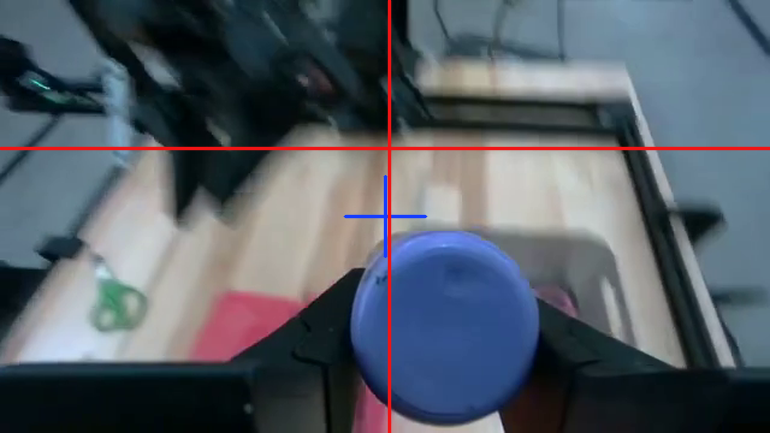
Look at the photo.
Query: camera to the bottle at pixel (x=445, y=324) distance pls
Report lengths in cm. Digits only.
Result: 7
